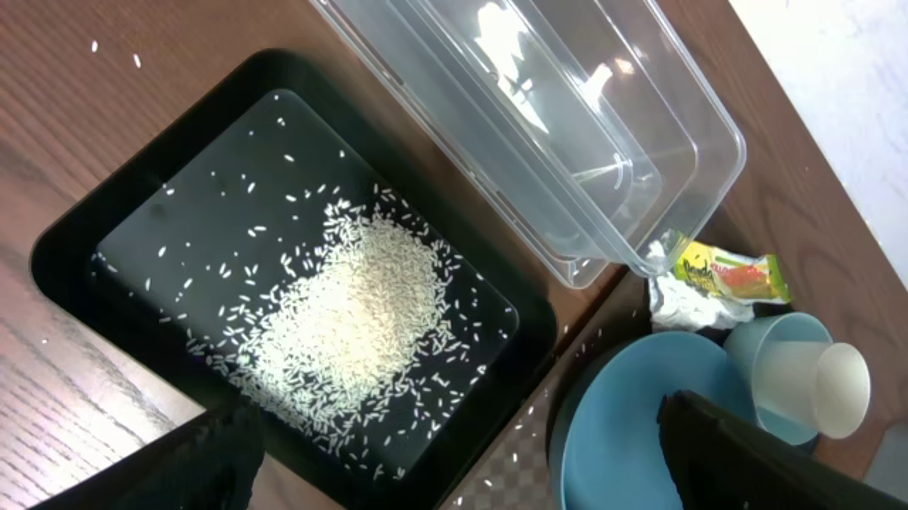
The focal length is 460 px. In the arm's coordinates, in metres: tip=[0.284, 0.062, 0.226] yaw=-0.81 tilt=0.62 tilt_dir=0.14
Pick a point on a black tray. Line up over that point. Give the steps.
Black tray: at (128, 220)
Going straight down, the gripper lands at: (322, 314)
Offset right in the picture ~ -0.113 m
Offset up in the picture ~ 0.058 m
Picture right, in the arm's axes = (cos(yaw), sin(yaw)) = (cos(-0.81), sin(-0.81)) = (0.689, -0.724)
Picture up, in the arm's axes = (-sin(yaw), cos(yaw)) = (0.724, 0.689)
Move = offset right * picture right + offset up * picture up = -0.113 * (0.689, -0.724) + 0.058 * (0.724, 0.689) = (-0.036, 0.122) m
Goal = tip + move = (0.284, 0.062) + (-0.036, 0.122) = (0.248, 0.184) m
Distance to move = sqrt((-0.036)**2 + 0.122**2) = 0.127 m
Lined up before moving (within 0.02 m)? 0.127 >= 0.02, so no
